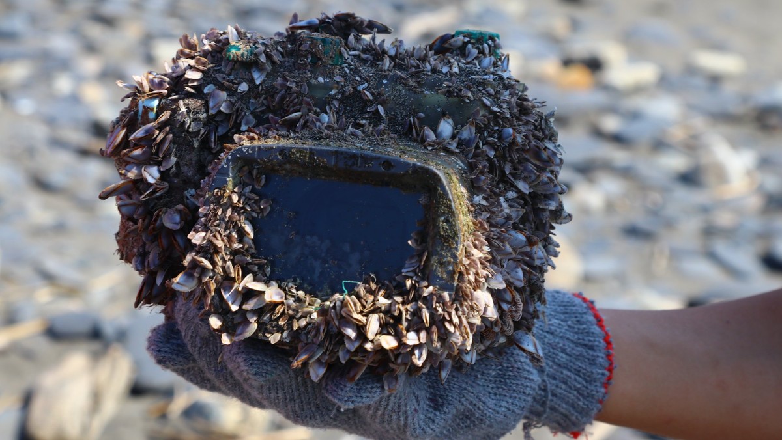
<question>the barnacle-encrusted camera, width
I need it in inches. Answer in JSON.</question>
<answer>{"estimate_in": 7.5}</answer>
